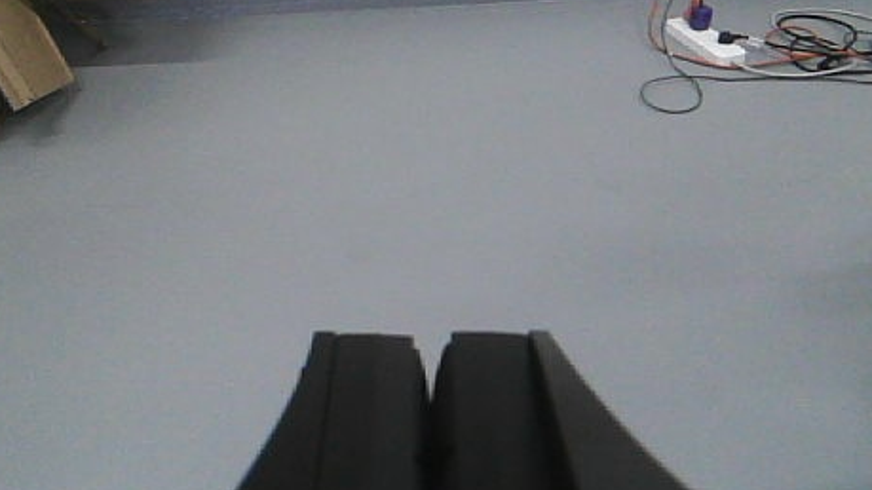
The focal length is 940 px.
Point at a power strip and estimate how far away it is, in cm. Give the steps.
Position in the image: (703, 44)
Edge pixels: (666, 30), (745, 57)
Size in the image = sqrt((745 - 666)^2 + (57 - 30)^2) = 83 px
Physical size ≈ 19.7 cm
Distance = focal length * physical size / size in the image = 940 * 19.7 / 83 = 223.1 cm
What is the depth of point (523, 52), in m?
2.199
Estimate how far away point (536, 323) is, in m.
1.410
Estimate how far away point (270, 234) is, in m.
1.613
